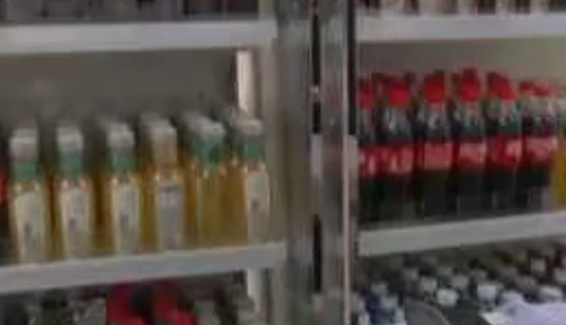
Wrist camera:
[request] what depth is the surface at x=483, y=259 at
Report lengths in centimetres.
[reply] About 155.0 centimetres from the camera.
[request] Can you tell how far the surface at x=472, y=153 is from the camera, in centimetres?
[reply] Its depth is about 130.8 centimetres.
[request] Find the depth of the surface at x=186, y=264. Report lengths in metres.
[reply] I'd say 1.135 metres.
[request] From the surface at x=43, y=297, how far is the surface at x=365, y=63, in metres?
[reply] The distance is about 0.817 metres.
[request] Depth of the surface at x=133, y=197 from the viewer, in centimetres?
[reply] It's 112.2 centimetres away.
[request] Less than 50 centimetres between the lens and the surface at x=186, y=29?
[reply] no
